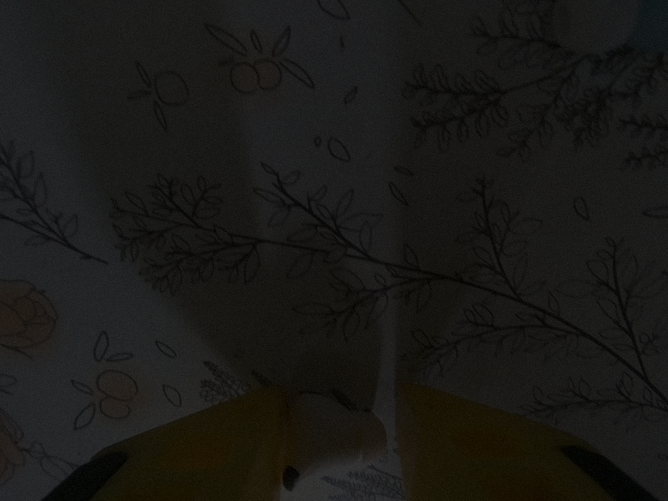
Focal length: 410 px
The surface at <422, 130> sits 7.4 cm from the camera.
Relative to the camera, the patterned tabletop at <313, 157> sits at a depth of 7.5 cm.
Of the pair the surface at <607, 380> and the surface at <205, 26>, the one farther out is the surface at <607, 380>.
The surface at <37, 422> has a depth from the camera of 9.1 cm.
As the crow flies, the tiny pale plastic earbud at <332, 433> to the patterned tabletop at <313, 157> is 5.7 cm.
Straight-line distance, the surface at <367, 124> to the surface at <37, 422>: 9.8 cm.
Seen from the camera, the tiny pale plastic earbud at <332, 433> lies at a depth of 8.6 cm.
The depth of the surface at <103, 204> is 7.6 cm.
